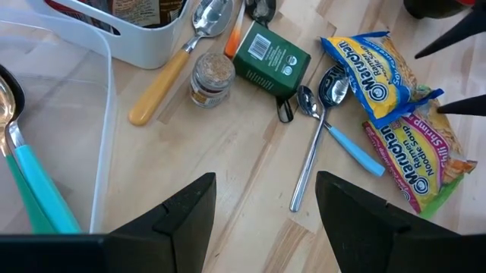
5 cm wide hole, the green box pass or not no
Of the green box and the small jar, which has the smaller depth? the small jar
